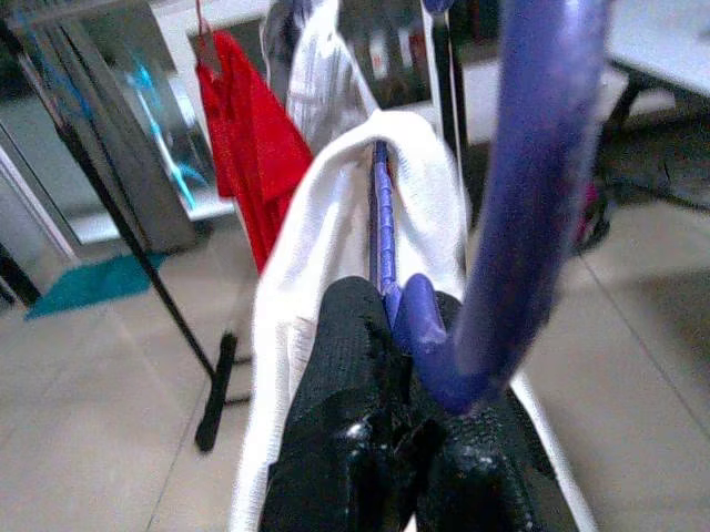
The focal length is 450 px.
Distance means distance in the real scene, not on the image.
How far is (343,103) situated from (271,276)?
1.908 ft

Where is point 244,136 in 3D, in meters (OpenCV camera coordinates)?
(-0.184, -0.215, 0.756)

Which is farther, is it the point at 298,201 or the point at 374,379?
the point at 298,201

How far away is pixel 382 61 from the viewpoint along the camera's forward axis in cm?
114.2

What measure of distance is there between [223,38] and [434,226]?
676 millimetres

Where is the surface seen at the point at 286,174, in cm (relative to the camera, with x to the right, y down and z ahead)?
(-9.9, -13.3, 66.8)

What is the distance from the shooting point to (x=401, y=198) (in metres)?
0.13

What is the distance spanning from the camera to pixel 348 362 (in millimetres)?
66

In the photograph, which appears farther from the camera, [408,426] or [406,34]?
[406,34]

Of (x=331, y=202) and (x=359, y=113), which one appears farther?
(x=359, y=113)

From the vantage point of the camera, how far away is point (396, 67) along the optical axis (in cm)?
114.3

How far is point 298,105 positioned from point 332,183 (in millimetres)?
562

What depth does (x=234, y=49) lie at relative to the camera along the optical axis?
0.67 meters

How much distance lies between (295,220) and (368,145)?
34mm

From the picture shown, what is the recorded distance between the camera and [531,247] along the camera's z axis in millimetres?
57

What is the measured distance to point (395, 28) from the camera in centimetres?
110.2

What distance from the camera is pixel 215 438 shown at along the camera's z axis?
1003 millimetres

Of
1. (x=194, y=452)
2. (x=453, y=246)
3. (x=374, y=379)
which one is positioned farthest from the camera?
(x=194, y=452)

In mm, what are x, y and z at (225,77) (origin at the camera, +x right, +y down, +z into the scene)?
(-204, -299, 713)

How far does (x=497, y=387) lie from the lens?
0.06m

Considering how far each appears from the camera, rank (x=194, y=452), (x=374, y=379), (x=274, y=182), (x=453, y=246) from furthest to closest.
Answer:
1. (x=194, y=452)
2. (x=274, y=182)
3. (x=453, y=246)
4. (x=374, y=379)

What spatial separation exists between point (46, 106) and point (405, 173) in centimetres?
87.3

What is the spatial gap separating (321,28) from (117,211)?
1.754 ft
